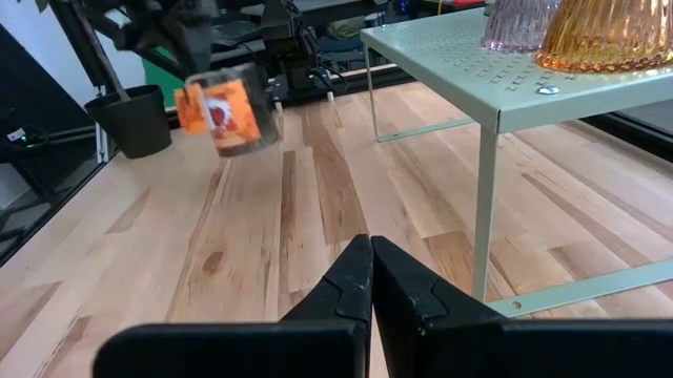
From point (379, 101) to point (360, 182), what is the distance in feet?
0.936

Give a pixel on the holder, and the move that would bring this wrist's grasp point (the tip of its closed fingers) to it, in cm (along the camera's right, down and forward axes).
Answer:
(227, 110), offset (-13.2, -10.3, 24.5)

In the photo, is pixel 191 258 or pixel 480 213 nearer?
pixel 480 213

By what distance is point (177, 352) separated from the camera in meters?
0.035

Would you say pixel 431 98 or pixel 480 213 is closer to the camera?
pixel 480 213

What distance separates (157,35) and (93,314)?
11.77 inches

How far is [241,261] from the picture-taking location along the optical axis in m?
0.326

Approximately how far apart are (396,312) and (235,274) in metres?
0.268

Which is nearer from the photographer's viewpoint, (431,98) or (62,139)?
(431,98)

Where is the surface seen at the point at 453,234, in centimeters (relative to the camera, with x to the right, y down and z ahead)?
(10.0, 3.9, 31.2)

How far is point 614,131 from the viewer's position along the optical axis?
1.355 feet

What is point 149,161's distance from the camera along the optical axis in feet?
1.894

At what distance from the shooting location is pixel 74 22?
21.83 inches

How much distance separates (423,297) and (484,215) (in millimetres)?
142

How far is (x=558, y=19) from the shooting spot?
0.625ft

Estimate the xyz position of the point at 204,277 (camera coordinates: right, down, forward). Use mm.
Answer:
(-129, 79, 314)

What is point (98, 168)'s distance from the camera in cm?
58.4

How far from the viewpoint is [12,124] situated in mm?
721
